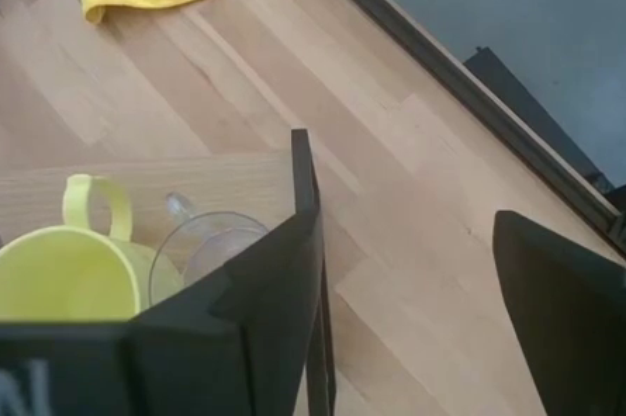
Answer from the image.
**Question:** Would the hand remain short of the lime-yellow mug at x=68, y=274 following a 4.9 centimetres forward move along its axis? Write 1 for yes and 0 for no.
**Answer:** 1

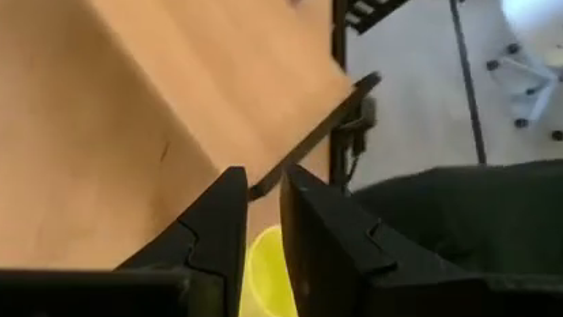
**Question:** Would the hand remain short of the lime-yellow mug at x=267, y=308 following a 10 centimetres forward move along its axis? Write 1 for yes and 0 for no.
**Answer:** 1

